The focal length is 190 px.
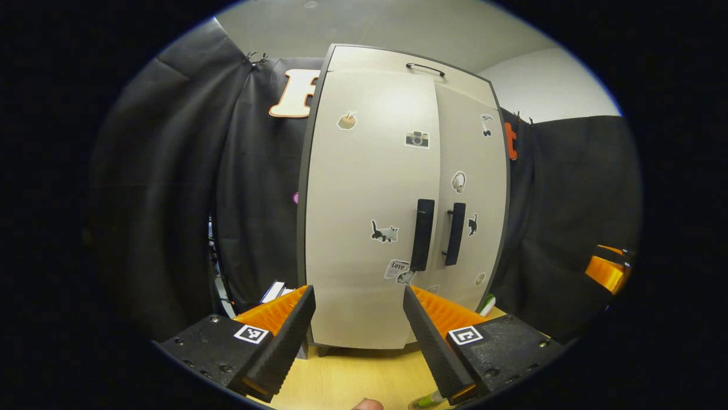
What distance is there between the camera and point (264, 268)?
0.665 m

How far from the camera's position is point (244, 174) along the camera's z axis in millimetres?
613

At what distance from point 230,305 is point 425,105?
1102 mm

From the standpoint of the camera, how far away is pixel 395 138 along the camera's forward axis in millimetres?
325

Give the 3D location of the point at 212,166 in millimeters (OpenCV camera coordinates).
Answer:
(-541, -158, 501)

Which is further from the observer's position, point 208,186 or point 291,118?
point 291,118

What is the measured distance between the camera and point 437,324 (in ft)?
0.270

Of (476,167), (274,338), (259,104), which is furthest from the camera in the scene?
(259,104)

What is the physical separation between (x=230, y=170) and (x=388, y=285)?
0.686 metres

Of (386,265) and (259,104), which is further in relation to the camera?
(259,104)

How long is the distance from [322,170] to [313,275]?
0.230 m

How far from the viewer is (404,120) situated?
323 millimetres

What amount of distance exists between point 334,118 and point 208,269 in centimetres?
73.4

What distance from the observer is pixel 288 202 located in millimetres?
683

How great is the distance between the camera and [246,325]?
0.063 meters

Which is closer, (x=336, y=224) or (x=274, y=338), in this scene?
(x=274, y=338)

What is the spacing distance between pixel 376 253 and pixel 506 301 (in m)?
1.289

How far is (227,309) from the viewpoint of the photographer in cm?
58.8

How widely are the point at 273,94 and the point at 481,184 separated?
835 mm

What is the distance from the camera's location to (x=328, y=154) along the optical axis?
0.328 meters

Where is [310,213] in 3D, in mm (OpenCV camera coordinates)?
(-96, 17, 332)

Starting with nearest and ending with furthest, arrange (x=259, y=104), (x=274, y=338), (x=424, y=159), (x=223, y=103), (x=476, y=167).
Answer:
(x=274, y=338) < (x=424, y=159) < (x=476, y=167) < (x=223, y=103) < (x=259, y=104)

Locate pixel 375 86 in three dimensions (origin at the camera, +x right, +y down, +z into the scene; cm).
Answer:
(2.6, -28.1, 32.1)
